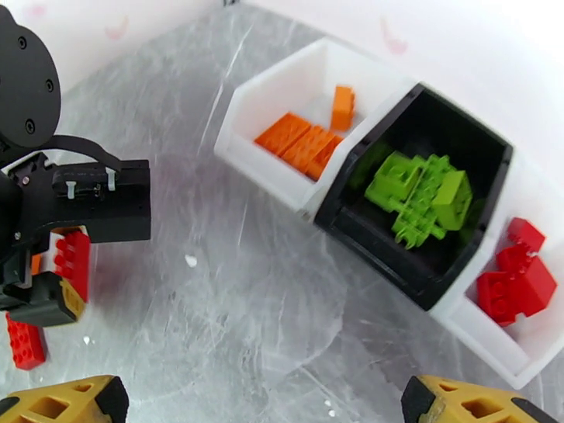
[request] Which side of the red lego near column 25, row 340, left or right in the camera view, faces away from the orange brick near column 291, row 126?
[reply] Left
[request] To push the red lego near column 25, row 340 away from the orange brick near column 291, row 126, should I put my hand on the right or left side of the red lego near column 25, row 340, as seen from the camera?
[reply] Right
